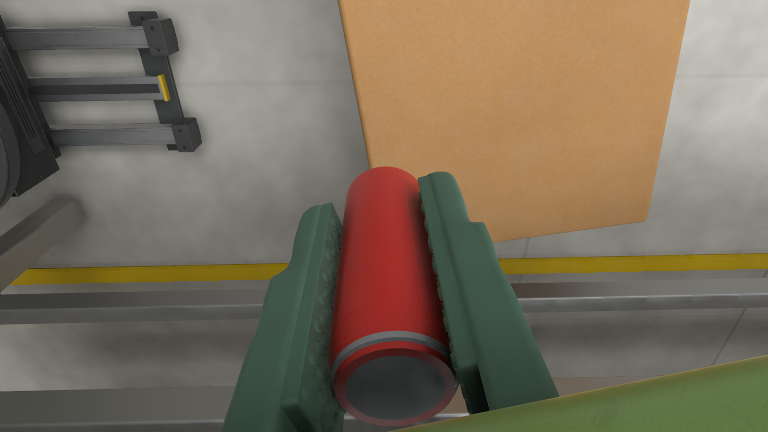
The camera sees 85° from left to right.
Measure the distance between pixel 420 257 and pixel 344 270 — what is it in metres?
0.019

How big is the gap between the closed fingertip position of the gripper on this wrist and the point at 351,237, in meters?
0.037

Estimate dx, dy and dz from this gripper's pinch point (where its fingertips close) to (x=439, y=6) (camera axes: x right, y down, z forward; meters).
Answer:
(0.079, -0.290, 0.447)

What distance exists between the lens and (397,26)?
60.5 cm

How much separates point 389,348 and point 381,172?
0.234 feet

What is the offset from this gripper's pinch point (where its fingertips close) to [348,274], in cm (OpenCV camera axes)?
(-0.8, 2.0, -4.8)

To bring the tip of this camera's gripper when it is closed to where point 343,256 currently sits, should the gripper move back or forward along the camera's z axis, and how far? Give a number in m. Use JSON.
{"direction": "back", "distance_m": 0.038}

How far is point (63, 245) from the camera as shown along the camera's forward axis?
1.243m

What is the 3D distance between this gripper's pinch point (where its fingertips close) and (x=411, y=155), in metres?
0.573

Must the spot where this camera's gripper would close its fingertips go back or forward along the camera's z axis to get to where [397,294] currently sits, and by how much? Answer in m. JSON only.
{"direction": "back", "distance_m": 0.060}

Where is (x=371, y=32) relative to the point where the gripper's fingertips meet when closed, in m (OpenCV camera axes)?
(-0.018, -0.260, 0.463)

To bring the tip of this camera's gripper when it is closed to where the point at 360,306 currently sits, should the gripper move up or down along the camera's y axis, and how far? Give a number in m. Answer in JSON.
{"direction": "down", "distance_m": 0.025}

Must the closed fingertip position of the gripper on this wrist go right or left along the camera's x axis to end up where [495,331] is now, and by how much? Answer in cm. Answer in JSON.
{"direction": "right", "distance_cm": 1.9}

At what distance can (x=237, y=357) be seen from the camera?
150.6 centimetres

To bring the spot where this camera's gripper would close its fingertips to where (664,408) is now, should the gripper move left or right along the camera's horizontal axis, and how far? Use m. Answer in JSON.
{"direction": "right", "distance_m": 0.027}

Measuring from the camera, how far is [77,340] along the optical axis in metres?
1.446

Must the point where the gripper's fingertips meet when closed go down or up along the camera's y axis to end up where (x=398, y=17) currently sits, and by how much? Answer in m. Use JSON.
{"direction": "up", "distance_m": 0.277}

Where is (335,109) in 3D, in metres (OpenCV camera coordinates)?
(-0.121, -0.267, 1.050)

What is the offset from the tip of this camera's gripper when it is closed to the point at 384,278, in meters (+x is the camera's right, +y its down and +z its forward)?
(0.000, 0.020, -0.055)

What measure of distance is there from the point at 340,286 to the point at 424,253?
2.2 cm
